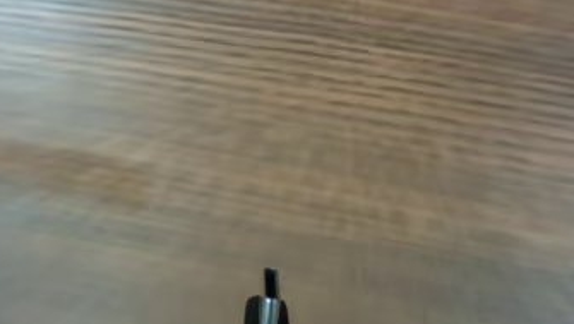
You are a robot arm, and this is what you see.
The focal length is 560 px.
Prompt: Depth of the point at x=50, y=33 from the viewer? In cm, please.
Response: 15.6cm

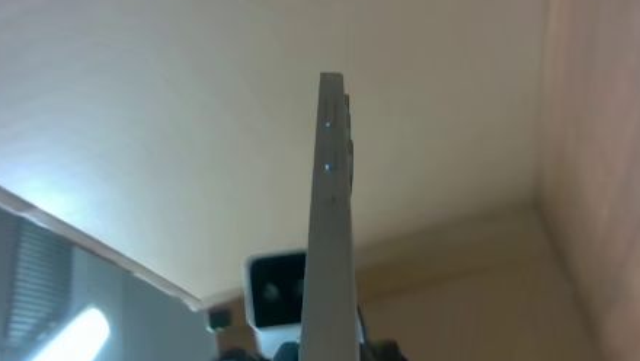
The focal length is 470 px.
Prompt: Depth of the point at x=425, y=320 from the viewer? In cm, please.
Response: 86.7cm

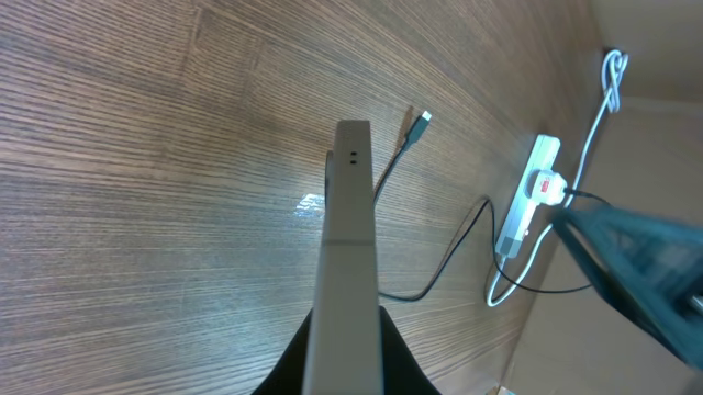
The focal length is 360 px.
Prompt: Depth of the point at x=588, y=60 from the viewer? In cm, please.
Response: 61.6cm

